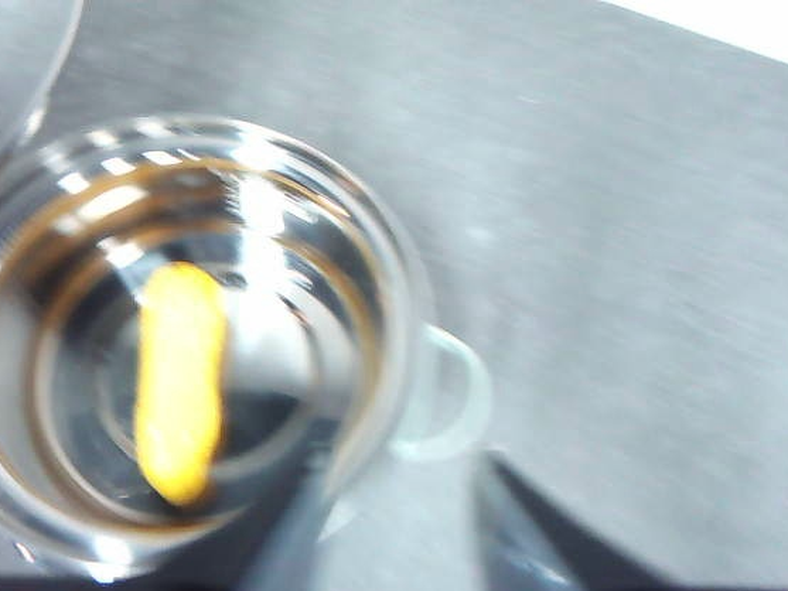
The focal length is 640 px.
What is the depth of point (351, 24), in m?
0.560
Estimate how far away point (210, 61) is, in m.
0.526
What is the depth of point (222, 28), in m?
0.538
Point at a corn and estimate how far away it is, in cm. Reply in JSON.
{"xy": [181, 383], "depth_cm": 35.5}
